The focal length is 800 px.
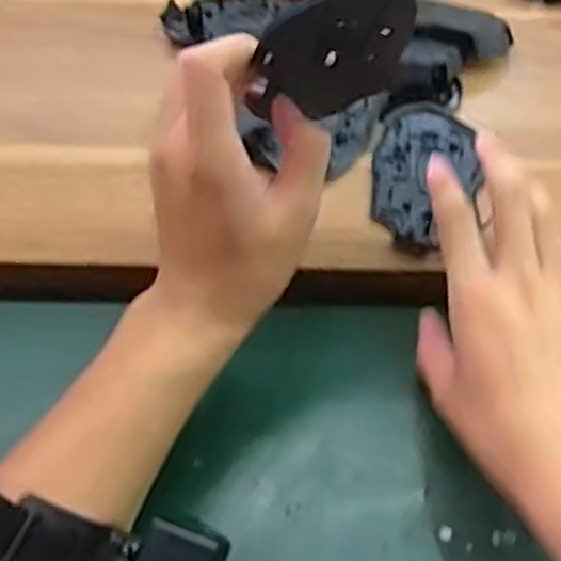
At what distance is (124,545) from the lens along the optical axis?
0.374 metres

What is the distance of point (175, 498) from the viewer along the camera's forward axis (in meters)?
0.421

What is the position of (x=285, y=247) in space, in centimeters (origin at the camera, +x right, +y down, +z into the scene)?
(0.3, -1.6, 38.3)

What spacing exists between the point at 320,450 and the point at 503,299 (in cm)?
13.0

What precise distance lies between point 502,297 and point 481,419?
0.057 metres

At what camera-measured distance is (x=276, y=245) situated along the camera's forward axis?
0.380 m

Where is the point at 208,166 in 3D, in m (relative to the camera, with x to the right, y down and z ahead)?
(-0.030, -0.049, 0.351)

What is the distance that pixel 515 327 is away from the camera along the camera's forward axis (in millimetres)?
361

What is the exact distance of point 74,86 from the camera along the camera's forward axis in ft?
1.977

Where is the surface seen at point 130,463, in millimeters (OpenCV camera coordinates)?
(-64, 79, 383)

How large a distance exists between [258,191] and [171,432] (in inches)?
4.69

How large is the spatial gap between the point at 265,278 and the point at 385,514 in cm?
13.3

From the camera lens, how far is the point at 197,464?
42.9cm

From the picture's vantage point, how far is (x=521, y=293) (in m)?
0.368

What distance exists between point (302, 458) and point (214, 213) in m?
0.144

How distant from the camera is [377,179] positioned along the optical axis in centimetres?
49.2

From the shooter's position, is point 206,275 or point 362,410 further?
point 362,410

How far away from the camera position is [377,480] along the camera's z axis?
1.378ft

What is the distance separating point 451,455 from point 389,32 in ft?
0.716
